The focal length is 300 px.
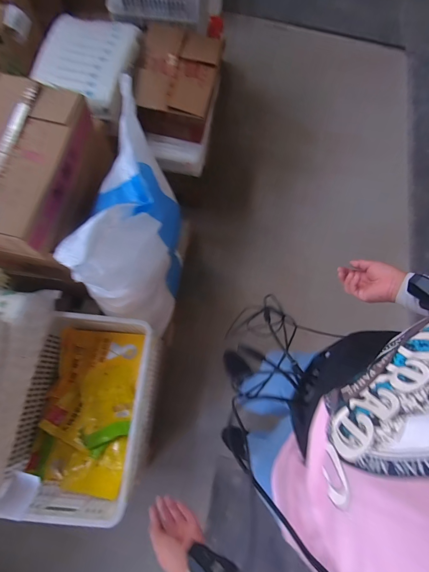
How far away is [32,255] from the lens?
27.45 inches

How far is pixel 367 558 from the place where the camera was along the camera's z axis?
0.179m

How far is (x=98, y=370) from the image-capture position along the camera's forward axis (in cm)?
102.8

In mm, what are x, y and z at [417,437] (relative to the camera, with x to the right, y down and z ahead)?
(126, 94, 184)

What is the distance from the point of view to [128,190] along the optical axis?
67.2cm

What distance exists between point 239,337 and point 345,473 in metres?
0.688

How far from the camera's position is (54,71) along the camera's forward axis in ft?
3.094

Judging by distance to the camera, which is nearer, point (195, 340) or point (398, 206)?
point (195, 340)

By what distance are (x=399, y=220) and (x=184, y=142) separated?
1502mm

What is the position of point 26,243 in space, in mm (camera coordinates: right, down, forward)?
(-400, -91, 632)

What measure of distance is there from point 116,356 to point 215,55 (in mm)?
1281

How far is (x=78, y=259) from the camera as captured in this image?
564 millimetres

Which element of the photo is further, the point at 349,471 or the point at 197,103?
the point at 197,103

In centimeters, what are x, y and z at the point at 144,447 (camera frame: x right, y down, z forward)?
(-24.0, 55.0, 100.9)

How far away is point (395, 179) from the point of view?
6.222 feet

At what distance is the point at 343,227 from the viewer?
195.9 cm

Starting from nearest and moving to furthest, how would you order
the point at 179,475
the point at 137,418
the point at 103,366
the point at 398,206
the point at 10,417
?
the point at 10,417 < the point at 137,418 < the point at 103,366 < the point at 179,475 < the point at 398,206

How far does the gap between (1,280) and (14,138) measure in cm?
56.3

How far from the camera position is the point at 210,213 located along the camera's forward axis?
69.79 inches

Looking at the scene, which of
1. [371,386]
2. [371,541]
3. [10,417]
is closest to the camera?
[371,541]

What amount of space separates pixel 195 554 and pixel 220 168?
174.2 cm

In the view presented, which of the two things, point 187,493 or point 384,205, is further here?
point 384,205

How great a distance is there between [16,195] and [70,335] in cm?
57.2
